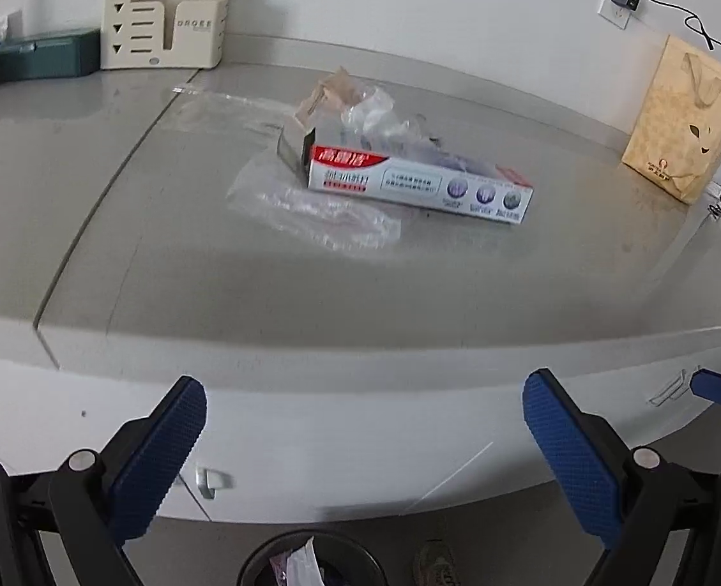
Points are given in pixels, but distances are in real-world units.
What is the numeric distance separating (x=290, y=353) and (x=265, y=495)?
0.42m

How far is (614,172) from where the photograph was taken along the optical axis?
0.64 meters

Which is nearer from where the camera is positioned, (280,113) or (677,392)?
(280,113)

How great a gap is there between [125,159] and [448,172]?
29.5 centimetres

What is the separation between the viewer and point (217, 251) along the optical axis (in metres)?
0.25

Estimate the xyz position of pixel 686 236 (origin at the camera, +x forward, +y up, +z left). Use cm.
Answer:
(53.4, 9.1, -59.7)

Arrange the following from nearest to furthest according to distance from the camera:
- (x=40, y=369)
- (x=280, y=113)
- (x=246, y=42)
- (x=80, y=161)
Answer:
(x=40, y=369)
(x=80, y=161)
(x=280, y=113)
(x=246, y=42)

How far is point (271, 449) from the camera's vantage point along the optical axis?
0.35 meters

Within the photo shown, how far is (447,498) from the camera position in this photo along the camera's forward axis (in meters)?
0.78

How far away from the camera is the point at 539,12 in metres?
0.57

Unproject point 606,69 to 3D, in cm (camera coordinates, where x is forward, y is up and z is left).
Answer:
(66.0, 49.7, -56.1)

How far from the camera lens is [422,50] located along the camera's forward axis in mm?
623

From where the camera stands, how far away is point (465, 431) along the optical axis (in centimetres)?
40.5

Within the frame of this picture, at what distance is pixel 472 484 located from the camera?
69.6 cm

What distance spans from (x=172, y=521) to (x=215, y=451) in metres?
0.58

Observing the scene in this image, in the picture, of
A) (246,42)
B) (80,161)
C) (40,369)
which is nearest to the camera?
(40,369)

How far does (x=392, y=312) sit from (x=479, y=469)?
486 mm

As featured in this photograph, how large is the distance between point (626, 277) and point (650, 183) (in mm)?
567

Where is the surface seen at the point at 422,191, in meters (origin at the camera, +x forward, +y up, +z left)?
(0.322, 0.085, -0.052)

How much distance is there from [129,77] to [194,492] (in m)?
0.64

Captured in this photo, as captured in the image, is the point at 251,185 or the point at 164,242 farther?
the point at 251,185

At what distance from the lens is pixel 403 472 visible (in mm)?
500

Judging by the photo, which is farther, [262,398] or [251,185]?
[251,185]
